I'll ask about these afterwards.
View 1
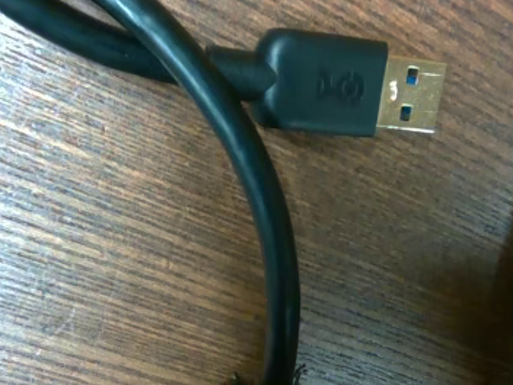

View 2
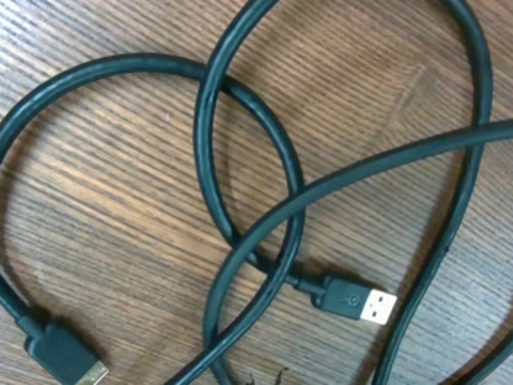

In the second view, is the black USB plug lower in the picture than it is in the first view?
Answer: Yes.
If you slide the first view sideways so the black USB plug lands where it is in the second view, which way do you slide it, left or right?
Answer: Left.
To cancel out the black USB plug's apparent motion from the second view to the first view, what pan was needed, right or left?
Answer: Right.
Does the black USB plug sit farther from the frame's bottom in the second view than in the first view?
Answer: No.
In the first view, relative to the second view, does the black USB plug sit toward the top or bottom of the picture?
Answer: Top.
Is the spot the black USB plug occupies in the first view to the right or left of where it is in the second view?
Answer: Right.
